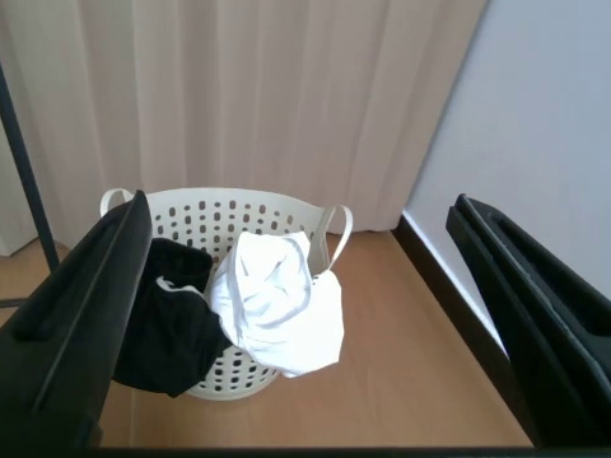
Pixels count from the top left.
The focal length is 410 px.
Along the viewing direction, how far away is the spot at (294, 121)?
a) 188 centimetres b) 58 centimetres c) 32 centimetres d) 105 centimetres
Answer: d)
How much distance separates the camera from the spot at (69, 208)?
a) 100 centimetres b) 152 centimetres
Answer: a)
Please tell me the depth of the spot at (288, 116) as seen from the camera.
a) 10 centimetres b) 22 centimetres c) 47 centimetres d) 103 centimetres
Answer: d)
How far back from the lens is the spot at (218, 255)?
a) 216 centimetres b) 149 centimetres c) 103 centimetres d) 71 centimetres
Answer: c)
